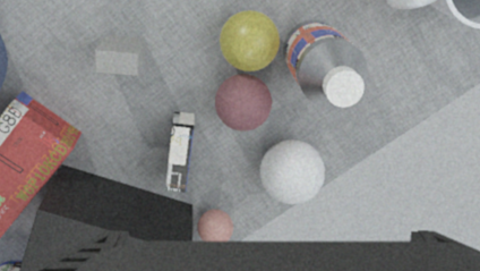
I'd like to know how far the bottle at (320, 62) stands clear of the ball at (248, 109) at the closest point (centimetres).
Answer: 2.7 cm
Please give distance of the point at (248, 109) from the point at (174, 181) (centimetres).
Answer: 11.0 cm
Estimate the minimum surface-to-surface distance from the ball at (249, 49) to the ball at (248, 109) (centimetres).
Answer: 0.6 cm
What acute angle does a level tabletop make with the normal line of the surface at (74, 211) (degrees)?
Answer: 0 deg
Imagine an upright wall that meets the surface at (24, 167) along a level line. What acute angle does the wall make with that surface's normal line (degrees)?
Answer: 0 deg
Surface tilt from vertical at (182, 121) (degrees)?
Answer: 1 deg
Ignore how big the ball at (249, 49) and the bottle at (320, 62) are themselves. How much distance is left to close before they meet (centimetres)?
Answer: 1.0 cm
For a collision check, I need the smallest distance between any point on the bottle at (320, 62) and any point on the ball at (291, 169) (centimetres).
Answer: 6.0 cm
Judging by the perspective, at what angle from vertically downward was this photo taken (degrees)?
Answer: 23 deg
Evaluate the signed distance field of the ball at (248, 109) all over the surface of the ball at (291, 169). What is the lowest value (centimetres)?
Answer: 3.0 cm
